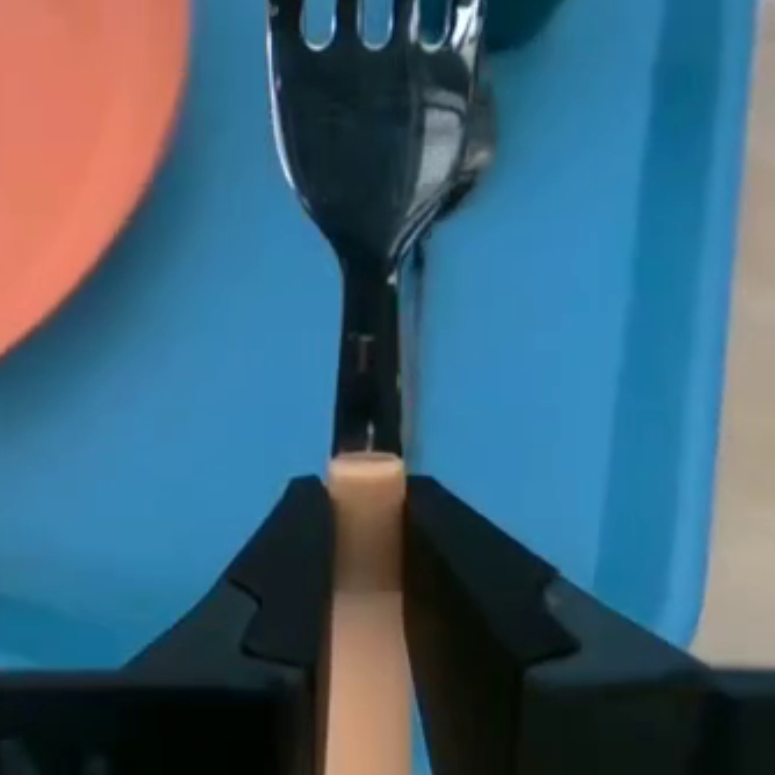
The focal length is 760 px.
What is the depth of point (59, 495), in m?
0.218
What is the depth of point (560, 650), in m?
0.060
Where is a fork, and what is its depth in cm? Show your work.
Location: (372, 100)
Edges: (378, 45), (378, 451)
Apparent size = 451 - 45 = 406 px
Physical size: about 5.8 cm
Distance from the camera = focal length * physical size / apparent size = 760 * 5.8 / 406 = 10.9 cm
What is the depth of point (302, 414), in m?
0.227
